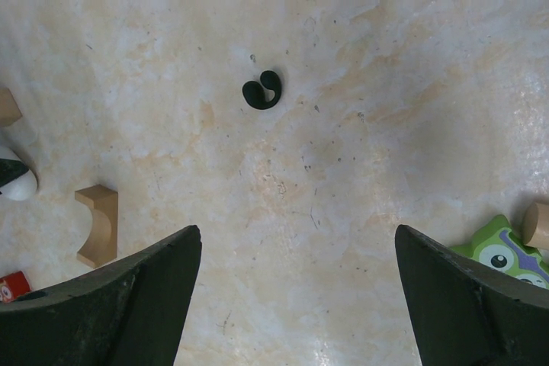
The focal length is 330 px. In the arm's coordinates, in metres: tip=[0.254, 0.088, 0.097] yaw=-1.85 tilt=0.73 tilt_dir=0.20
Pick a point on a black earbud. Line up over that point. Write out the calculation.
Black earbud: pixel (269, 79)
Where the gripper would land: (347, 188)
Gap right in the picture ≈ -0.052 m
Gap up in the picture ≈ 0.072 m
Picture right, in the arm's axes = (cos(yaw), sin(yaw)) = (cos(-1.85), sin(-1.85)) = (-0.276, -0.961)
Picture up, in the arm's axes = (-sin(yaw), cos(yaw)) = (0.961, -0.276)
Move = gap right × picture right + gap up × picture up = -0.052 × (-0.276, -0.961) + 0.072 × (0.961, -0.276) = (0.084, 0.030) m
Goal = tip + move = (0.254, 0.088) + (0.084, 0.030) = (0.338, 0.118) m
Length of the move = √(0.084² + 0.030²) = 0.089 m
Already lined up (within 0.02 m)? 0.089 ≥ 0.02, so no
